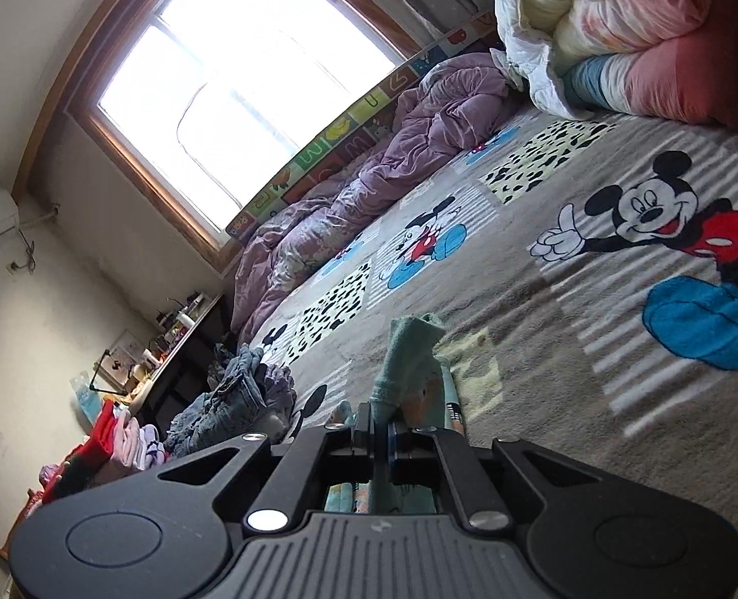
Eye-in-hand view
the grey cartoon-mouse blanket @ (561, 295) camera depth - 35.0cm
which farther pixel (130, 187) or pixel (309, 57) - pixel (130, 187)
depth to pixel (626, 344) - 24.1cm
camera range to the purple quilt @ (362, 187) - 140.6cm
